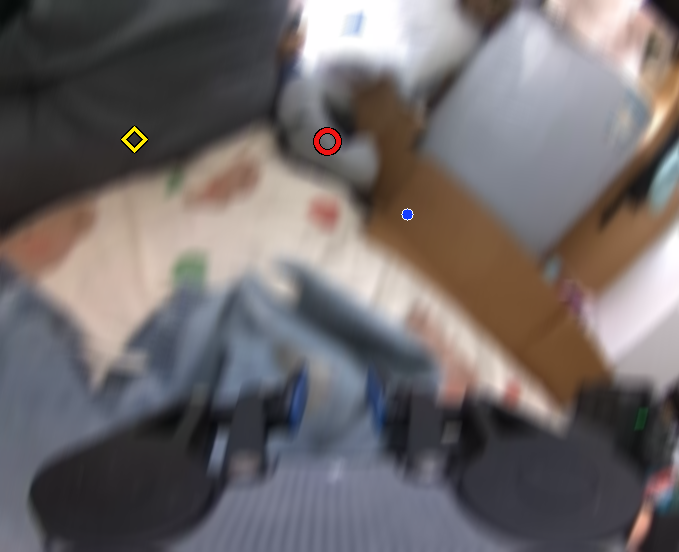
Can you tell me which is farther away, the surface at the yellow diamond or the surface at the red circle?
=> The surface at the red circle
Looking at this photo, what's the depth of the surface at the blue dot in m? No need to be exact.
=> 0.79 meters
